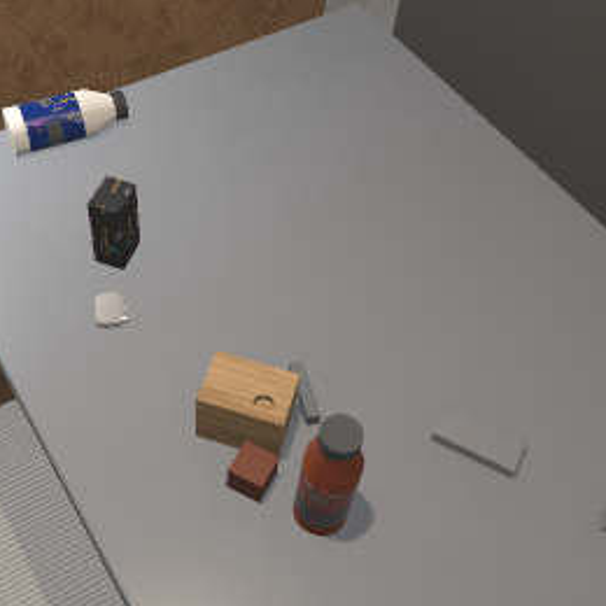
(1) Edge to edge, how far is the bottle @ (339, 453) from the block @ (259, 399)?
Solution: 3 cm
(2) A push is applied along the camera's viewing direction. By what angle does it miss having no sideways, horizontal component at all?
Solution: 37 degrees
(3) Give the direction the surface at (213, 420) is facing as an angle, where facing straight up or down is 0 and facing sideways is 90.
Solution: 90 degrees
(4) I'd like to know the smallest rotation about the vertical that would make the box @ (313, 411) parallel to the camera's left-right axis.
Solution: 73 degrees
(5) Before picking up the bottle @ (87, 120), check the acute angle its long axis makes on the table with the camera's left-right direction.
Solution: 26 degrees
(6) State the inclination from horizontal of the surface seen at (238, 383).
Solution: 0 degrees
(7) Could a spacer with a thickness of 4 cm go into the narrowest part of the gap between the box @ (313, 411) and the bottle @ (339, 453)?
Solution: yes
